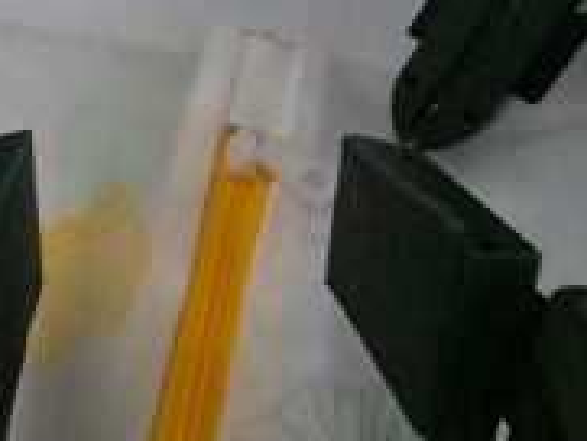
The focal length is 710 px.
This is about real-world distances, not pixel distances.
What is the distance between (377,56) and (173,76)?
0.161 ft

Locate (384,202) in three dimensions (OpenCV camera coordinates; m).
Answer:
(0.010, -0.002, 0.090)

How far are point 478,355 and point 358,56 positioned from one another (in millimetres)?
111

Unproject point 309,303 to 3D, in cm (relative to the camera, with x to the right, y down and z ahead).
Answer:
(0.2, 1.6, 14.2)

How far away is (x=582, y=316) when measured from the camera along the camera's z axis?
0.072 metres

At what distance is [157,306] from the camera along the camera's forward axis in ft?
0.443

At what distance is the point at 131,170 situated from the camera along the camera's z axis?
0.148 meters

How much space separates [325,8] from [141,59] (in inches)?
1.94

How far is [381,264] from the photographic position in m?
0.090

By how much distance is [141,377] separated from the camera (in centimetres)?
12.8

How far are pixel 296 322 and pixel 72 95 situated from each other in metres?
0.071

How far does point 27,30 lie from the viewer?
0.160 m

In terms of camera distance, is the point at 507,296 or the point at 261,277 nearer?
the point at 507,296

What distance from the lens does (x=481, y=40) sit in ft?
0.457

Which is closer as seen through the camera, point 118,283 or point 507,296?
point 507,296

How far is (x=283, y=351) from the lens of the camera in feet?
0.446

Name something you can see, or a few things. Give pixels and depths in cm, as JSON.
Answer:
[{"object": "zipper", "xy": [199, 368], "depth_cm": 13.0}]

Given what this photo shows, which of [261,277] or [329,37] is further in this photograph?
[329,37]
